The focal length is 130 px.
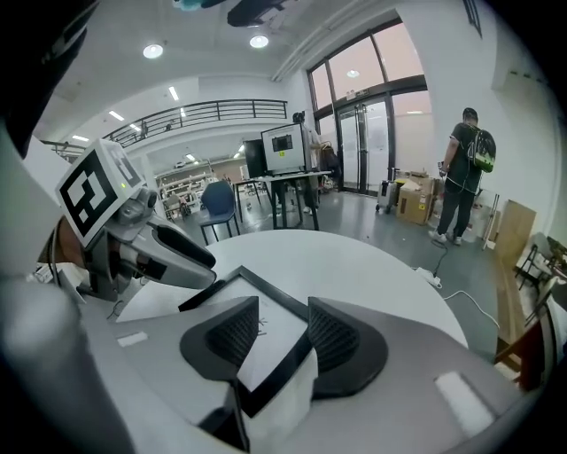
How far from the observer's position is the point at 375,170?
2889mm

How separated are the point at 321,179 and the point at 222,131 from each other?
3.717 metres

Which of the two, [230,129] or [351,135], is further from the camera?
[230,129]

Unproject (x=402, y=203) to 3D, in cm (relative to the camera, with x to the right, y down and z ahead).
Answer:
(198.0, -45.7, 174.5)

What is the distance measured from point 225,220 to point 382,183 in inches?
101.02

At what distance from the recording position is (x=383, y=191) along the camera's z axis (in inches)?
78.76

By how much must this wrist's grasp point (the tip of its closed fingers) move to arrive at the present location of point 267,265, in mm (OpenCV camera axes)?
(-22, 12, 142)

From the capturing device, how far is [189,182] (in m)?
4.228

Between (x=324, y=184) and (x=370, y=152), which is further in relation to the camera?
(x=324, y=184)

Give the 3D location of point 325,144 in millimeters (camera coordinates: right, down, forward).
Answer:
(1270, -2535, 3440)

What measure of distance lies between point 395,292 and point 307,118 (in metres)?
5.547

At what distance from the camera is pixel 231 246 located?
0.311m

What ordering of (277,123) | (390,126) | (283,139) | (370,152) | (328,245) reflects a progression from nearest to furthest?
(328,245) < (283,139) < (390,126) < (370,152) < (277,123)

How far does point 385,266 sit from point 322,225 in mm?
1826

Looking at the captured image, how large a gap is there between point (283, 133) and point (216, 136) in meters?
4.292

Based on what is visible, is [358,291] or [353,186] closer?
[358,291]

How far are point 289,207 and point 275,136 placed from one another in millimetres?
1833

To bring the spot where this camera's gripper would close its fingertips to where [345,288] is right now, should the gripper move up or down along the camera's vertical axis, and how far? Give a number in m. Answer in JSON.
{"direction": "down", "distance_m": 0.034}

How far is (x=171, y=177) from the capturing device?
12.889 feet

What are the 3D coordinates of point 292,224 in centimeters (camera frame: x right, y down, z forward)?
(16.1, -9.8, 205.2)

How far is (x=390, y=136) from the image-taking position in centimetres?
216.3

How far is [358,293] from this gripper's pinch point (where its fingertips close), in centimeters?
14.0

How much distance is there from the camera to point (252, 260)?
266mm

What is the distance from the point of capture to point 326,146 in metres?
3.423

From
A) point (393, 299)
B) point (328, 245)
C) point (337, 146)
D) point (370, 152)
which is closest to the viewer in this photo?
point (393, 299)

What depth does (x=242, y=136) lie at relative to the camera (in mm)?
4435

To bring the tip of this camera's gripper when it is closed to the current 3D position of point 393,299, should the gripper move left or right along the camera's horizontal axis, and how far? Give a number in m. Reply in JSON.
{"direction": "right", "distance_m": 0.166}
